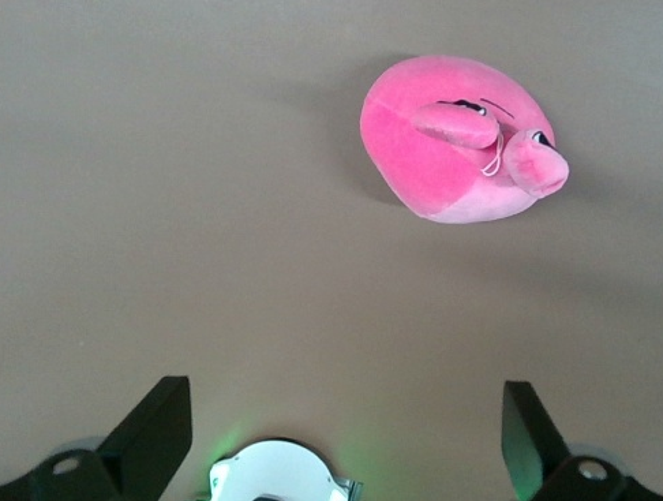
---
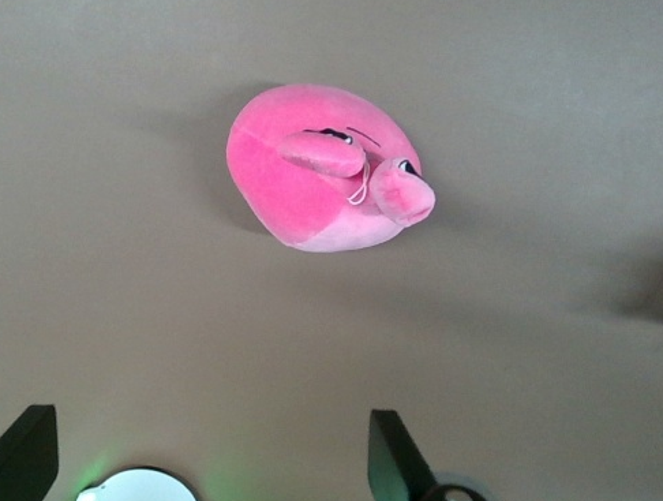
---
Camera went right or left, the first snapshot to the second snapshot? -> Right
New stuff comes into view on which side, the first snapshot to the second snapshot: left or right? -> Right
